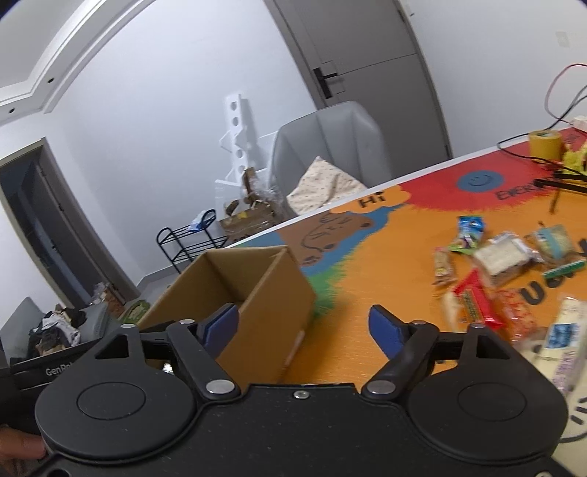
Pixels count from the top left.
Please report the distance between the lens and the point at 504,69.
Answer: 75.2 centimeters
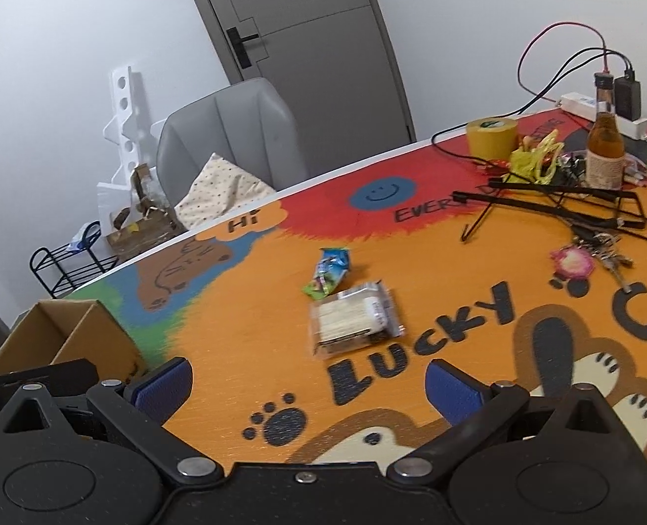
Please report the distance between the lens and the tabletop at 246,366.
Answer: 33.4 centimeters
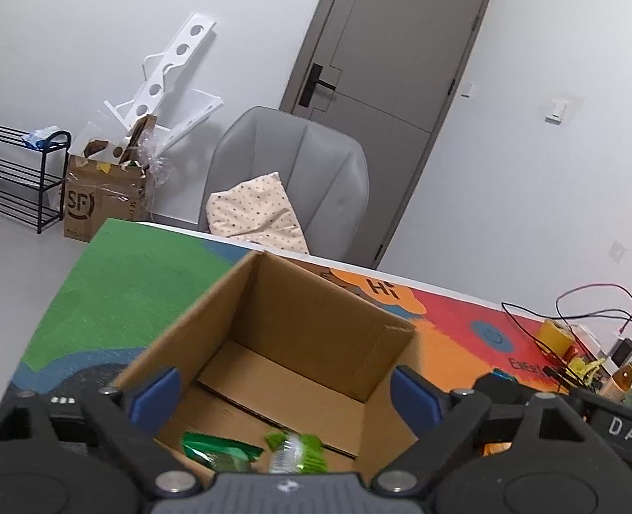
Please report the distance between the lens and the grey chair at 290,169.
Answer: 115.8 centimeters
